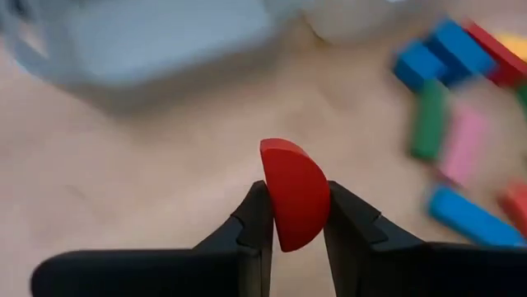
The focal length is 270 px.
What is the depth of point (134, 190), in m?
0.212
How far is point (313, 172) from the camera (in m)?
0.089
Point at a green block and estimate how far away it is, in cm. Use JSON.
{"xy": [431, 123], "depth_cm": 23.9}
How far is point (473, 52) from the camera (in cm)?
24.4
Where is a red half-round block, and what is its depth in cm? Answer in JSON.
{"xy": [295, 178], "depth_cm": 8.9}
